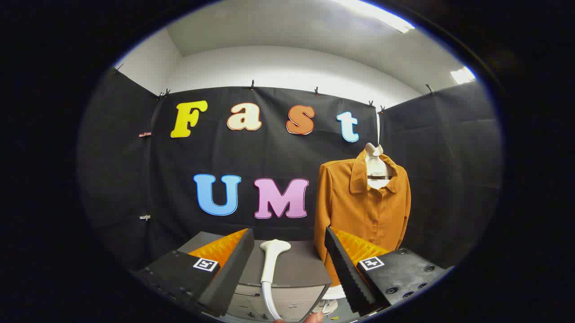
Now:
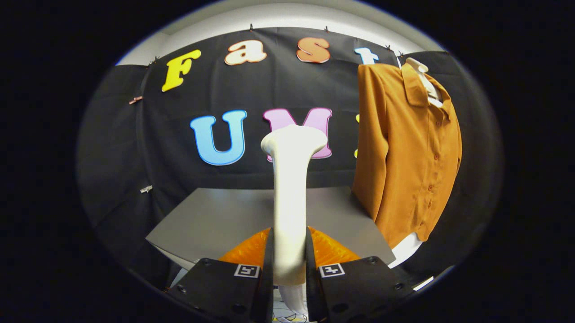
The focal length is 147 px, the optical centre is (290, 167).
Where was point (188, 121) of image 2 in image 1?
[192, 174]
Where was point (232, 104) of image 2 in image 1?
[230, 169]
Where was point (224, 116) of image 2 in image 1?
[223, 178]
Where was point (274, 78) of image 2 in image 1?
[266, 147]
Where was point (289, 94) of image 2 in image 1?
[276, 164]
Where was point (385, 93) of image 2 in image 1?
[332, 189]
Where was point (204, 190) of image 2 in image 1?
[206, 235]
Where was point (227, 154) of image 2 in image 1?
[222, 208]
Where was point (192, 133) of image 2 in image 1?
[195, 185]
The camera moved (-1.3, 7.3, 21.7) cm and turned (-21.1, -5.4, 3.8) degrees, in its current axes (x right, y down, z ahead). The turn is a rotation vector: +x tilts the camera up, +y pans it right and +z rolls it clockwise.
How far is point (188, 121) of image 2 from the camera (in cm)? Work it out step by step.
Match in image 1: (192, 174)
Lens distortion: too large to triangulate
Depth by eye ≈ 62.3 cm
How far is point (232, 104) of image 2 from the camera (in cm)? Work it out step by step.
Match in image 1: (230, 169)
Lens distortion: too large to triangulate
Depth by eye ≈ 64.2 cm
